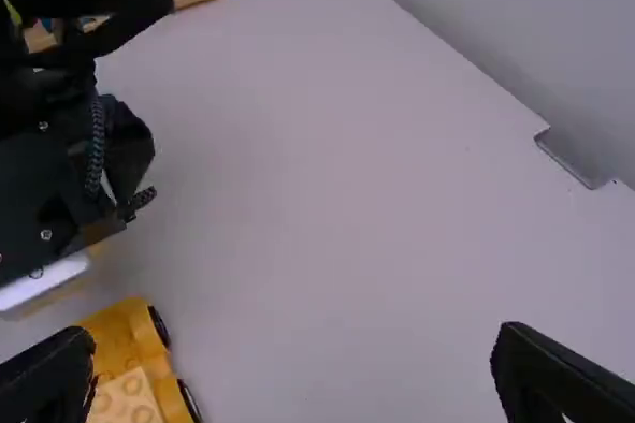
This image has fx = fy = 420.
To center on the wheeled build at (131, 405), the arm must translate left.
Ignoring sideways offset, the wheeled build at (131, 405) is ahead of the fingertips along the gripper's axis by 0.07 m.
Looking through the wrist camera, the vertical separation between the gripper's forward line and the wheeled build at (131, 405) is 0.11 m down.
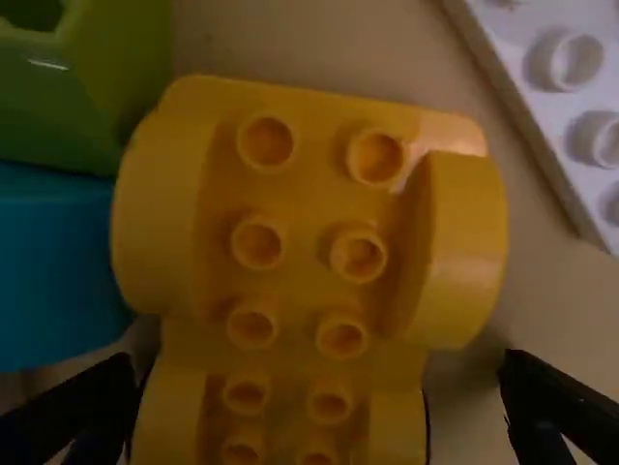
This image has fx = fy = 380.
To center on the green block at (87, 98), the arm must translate left.
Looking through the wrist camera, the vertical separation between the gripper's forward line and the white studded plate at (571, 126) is 0.06 m up.
